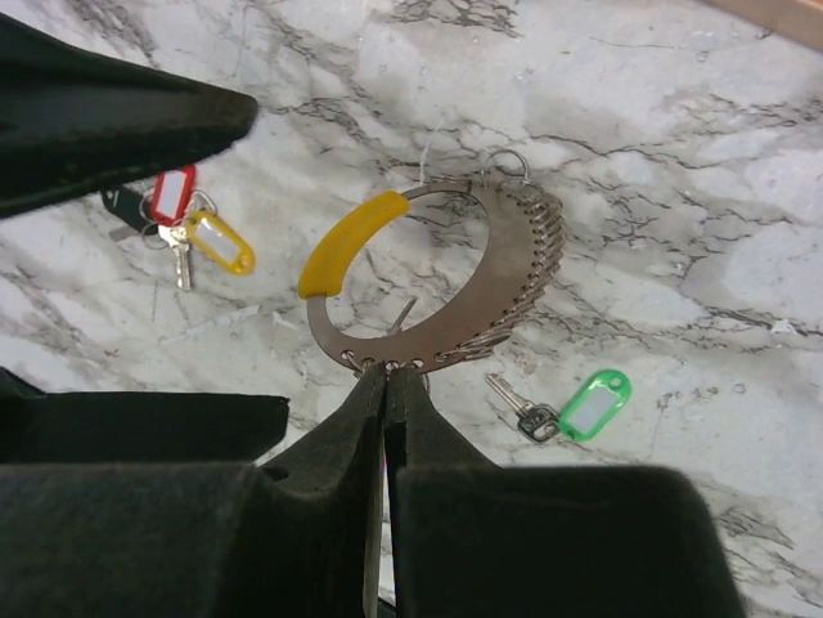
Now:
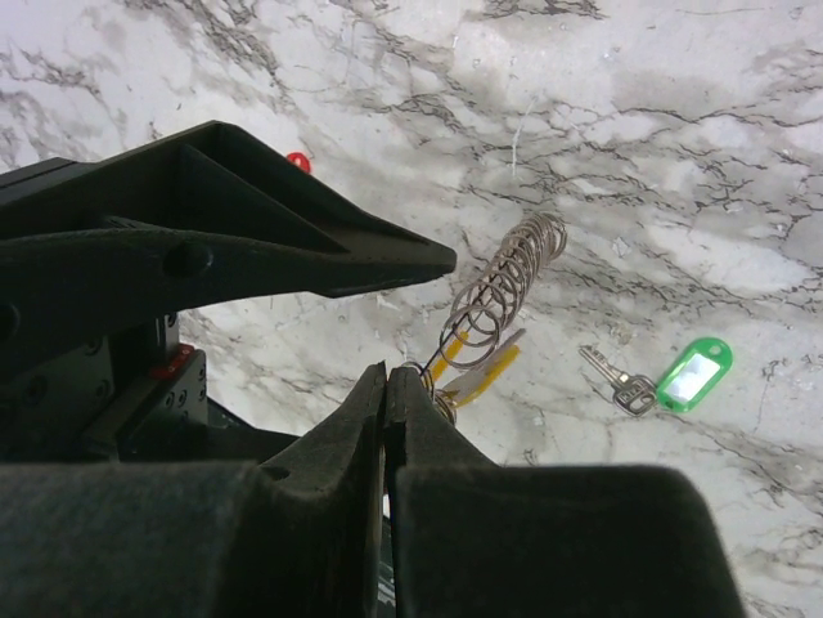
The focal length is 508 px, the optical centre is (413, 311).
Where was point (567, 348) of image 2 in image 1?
[473, 375]
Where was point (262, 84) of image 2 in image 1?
hidden
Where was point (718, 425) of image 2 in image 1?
[615, 453]
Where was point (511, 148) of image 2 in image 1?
[418, 165]
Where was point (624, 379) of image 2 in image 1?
[528, 407]
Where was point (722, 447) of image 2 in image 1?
hidden
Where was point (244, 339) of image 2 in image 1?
[123, 353]
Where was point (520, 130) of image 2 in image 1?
[428, 147]
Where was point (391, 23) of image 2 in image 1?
[288, 14]
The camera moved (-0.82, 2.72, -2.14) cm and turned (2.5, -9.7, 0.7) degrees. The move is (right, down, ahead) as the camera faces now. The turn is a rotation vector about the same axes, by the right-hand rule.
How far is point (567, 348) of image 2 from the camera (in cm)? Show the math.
In image 1: (473, 375)
Lens distortion: small
Corrected for the turn = (473, 375) rotated by (-2.5, 9.7, -0.7) degrees = (565, 399)
Parallax in y = 399 - 348 = 51 px
Pixels from centre = 399 - 311 = 88 px
Depth = (focal length * move down - pixels from centre * move ahead) / parallax = (508 * 2.72 - 88 * (-2.14)) / 51 = (1381.76 - (-188.32)) / 51 = 1570.08 / 51 = 30.8 cm
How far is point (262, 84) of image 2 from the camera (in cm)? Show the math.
In image 1: hidden, so can't triangulate
Depth: about 34.5 cm
